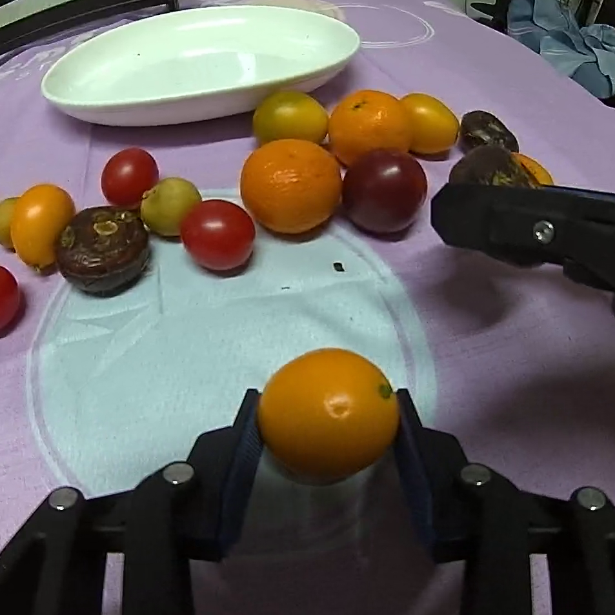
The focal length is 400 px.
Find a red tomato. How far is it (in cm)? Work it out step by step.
Pixel: (219, 231)
Opposite edges: (194, 259), (244, 210)
Size in pixels = √((244 - 194)² + (259 - 210)²) = 70 px
Real size ≈ 2.8 cm
Distance = focal length · real size / size in pixels = 400 · 2.8 / 70 = 16.0 cm
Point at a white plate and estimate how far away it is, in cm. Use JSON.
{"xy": [194, 65], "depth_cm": 27.9}
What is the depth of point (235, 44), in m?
0.312
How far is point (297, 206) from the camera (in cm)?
15.7
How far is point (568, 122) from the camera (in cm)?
28.1
